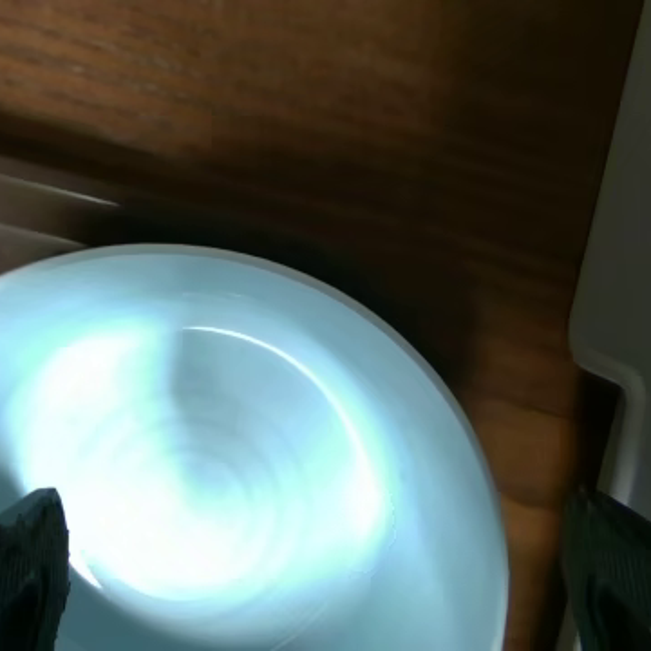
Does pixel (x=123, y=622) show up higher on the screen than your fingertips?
No
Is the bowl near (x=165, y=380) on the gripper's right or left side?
Left
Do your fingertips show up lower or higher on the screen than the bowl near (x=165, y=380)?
Lower
